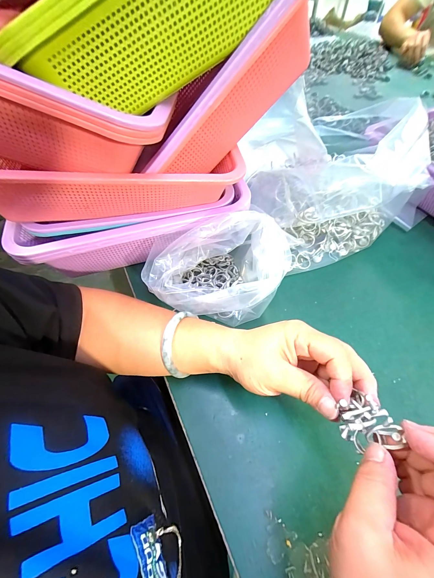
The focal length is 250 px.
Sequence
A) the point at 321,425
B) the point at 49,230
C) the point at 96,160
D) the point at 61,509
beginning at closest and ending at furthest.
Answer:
the point at 61,509, the point at 96,160, the point at 321,425, the point at 49,230

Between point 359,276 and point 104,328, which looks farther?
point 359,276

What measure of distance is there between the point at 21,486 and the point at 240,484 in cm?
17.4

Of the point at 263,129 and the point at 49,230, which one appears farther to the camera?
the point at 263,129

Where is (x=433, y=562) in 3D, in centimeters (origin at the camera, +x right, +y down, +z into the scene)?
(10.0, 12.7, 11.4)

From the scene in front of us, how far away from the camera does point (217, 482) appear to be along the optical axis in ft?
0.737

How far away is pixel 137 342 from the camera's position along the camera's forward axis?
24.5 centimetres

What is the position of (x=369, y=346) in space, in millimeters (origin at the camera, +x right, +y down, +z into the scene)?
(185, 70, 300)

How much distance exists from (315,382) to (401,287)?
24.8 cm

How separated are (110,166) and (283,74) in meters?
0.201

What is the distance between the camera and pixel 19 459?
0.130 metres

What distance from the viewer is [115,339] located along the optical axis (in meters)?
0.249

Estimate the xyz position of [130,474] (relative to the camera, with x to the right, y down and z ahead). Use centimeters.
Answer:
(-6.0, 12.9, 17.1)

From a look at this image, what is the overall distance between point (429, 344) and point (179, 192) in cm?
35.2

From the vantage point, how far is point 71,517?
0.132m

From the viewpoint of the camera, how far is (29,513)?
12.2cm

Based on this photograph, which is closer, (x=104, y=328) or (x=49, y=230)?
(x=104, y=328)

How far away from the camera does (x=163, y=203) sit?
30.1 centimetres

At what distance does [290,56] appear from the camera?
0.795 feet

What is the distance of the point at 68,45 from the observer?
0.172 m

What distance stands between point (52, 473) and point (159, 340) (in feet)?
0.402

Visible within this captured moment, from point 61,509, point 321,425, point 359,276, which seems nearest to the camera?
point 61,509

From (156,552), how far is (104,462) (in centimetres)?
6.4
